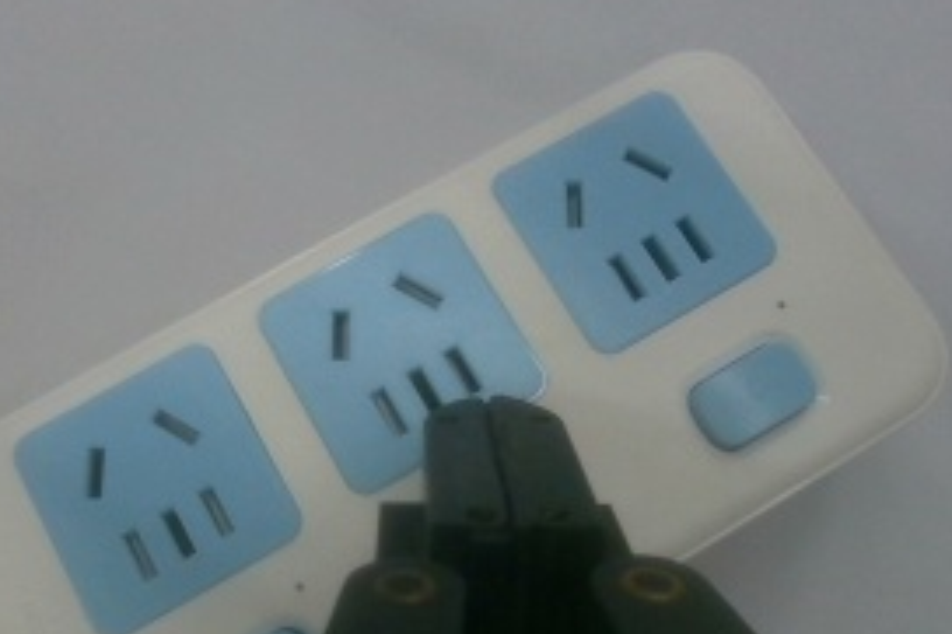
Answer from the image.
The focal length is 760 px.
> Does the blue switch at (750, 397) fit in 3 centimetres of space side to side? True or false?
True
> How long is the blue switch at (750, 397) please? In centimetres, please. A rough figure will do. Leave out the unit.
2
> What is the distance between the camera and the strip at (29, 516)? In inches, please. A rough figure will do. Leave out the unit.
4
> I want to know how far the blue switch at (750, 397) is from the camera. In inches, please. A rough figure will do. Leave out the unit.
4
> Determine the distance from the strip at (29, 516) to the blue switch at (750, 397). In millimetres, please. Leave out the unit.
108
